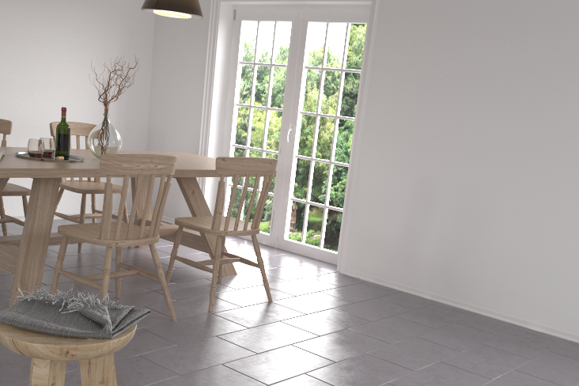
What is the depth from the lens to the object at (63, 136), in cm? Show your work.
Edges: (64, 107), (62, 158)
Real size across the line of sight: about 31.0 cm
Size in the image = sqrt((64 - 62)^2 + (158 - 107)^2) = 51 px
Focal length: about 700 px
Depth = focal length * real size / size in the image = 700 * 31.0 / 51 = 425.5 cm
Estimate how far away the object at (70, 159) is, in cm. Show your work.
Edges: (14, 155), (84, 159)
Real size across the line of sight: about 41.7 cm
Size in the image = sqrt((84 - 14)^2 + (159 - 155)^2) = 70 px
Depth = focal length * real size / size in the image = 700 * 41.7 / 70 = 417.0 cm
